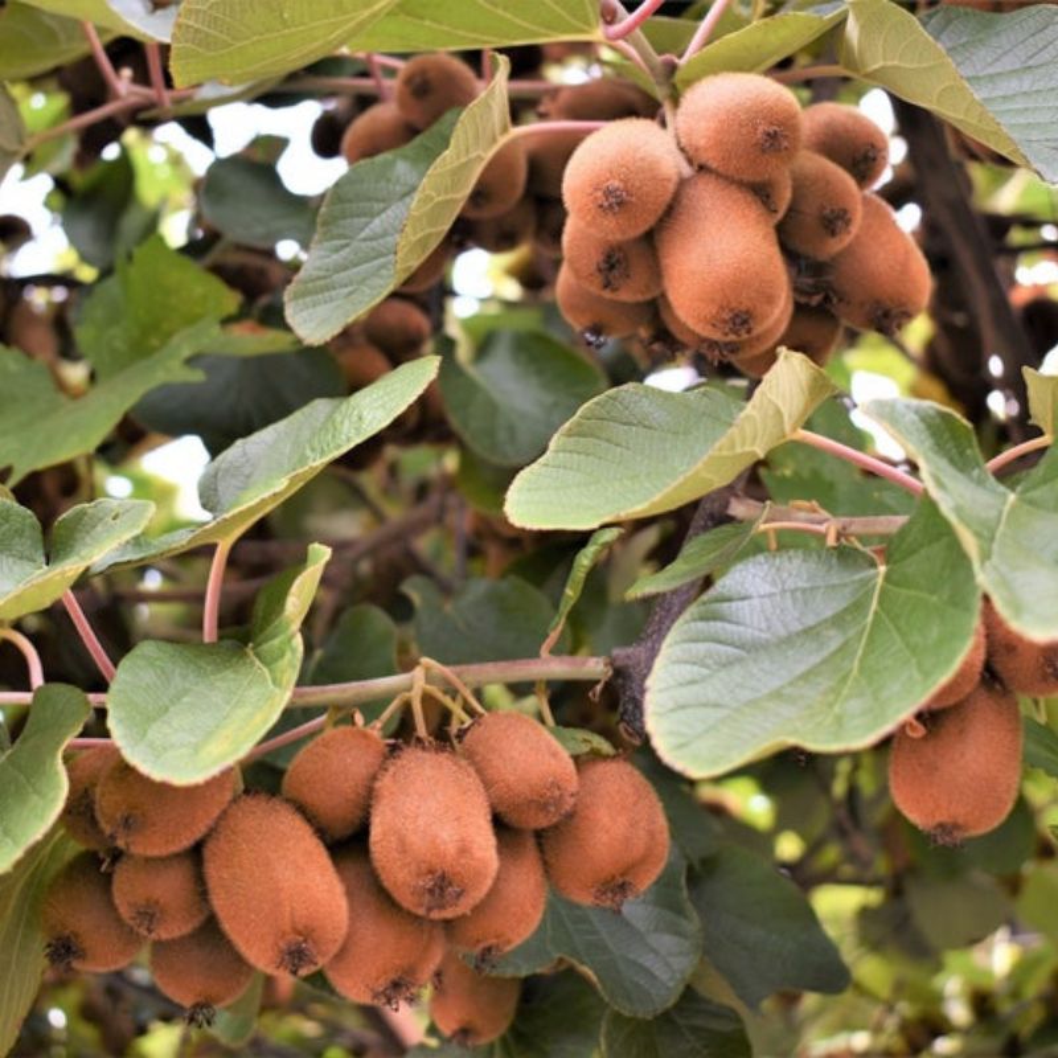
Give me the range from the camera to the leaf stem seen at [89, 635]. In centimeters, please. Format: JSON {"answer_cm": 90.2}
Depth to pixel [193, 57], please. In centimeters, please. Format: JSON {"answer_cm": 94.1}
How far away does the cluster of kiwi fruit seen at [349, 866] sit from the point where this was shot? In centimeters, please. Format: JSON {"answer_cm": 87.2}
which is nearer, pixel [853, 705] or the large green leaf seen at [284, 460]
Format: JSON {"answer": "pixel [853, 705]"}
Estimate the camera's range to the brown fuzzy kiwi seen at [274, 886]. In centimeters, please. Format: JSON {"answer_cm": 83.2}
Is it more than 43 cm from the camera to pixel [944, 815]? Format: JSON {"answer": true}
